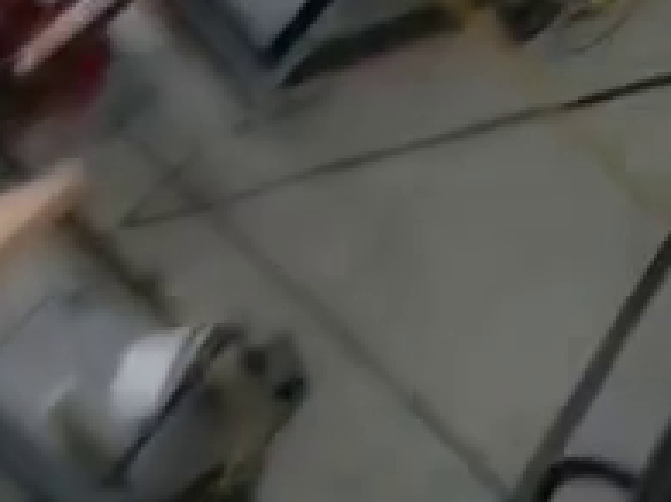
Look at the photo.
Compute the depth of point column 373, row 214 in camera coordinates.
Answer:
367 centimetres from the camera.
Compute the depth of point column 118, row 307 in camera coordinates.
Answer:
389 centimetres from the camera.
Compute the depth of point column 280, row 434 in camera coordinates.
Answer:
287 centimetres from the camera.
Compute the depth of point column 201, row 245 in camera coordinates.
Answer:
441 centimetres from the camera.
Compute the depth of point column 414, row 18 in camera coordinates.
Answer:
514 centimetres from the camera.
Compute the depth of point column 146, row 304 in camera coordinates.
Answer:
386 centimetres from the camera.
